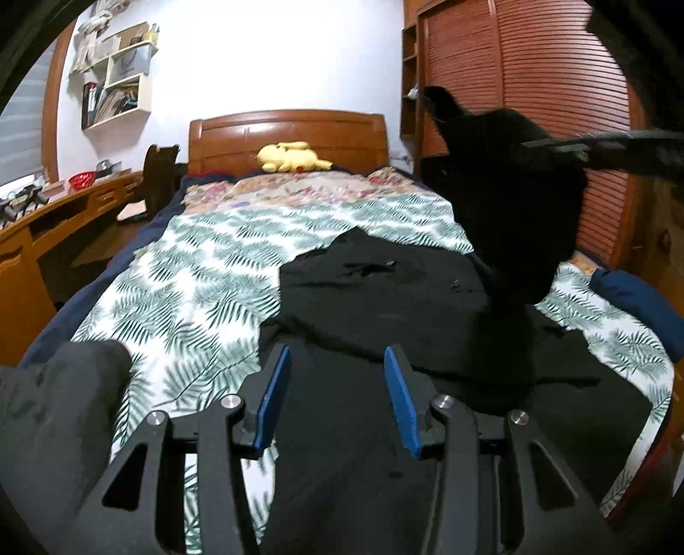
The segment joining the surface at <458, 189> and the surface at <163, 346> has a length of 391 mm.
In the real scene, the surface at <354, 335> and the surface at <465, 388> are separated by 146 mm, point to point.
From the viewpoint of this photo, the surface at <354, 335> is 312 mm away.
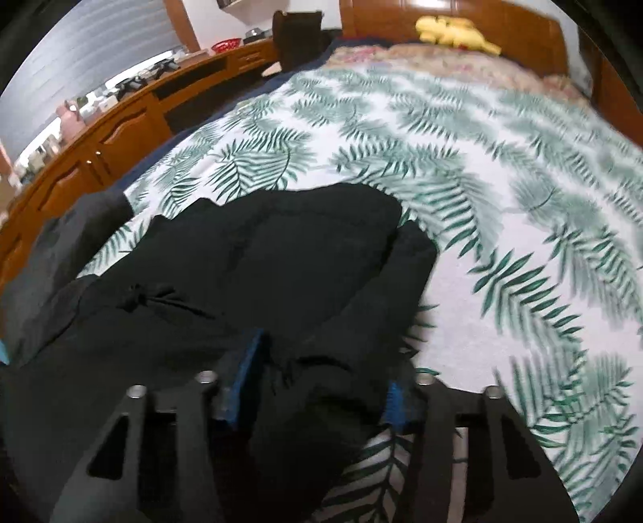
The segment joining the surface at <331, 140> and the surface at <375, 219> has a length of 200 mm.
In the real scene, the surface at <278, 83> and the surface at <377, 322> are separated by 914 mm, point to point.
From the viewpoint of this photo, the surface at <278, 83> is 699 mm away.
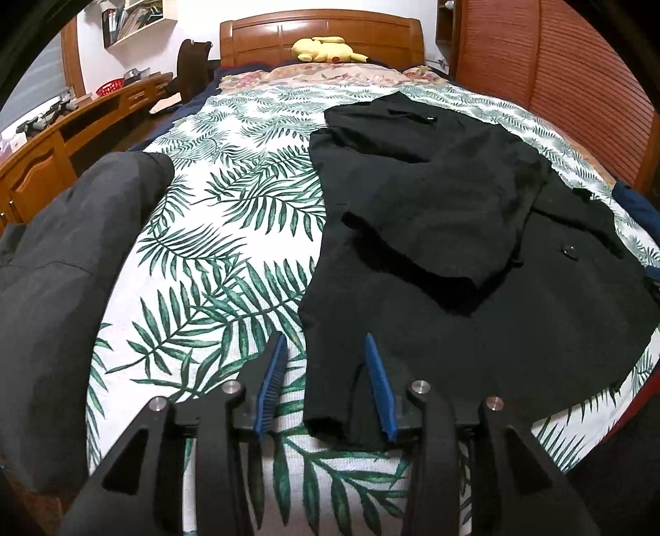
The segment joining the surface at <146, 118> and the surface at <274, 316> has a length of 1687 mm.
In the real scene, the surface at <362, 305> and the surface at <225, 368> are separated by 78 mm, point to point.
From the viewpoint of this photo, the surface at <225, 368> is 110 mm away.
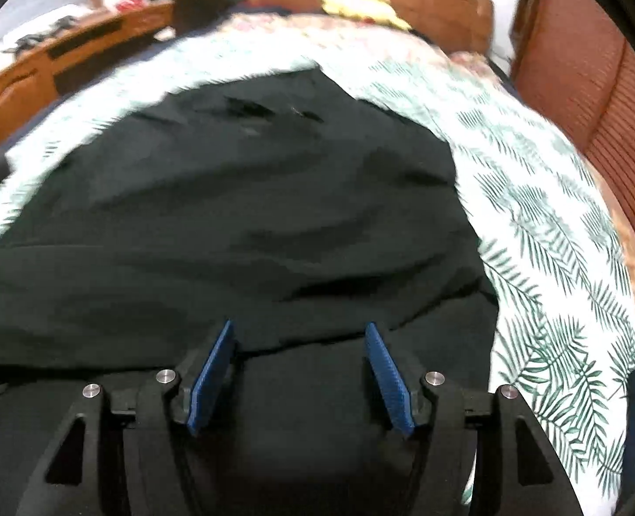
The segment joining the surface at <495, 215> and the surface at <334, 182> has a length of 183 mm.
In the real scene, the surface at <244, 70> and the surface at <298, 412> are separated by 569 mm, point to point.
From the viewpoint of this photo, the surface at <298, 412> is 117 mm away.
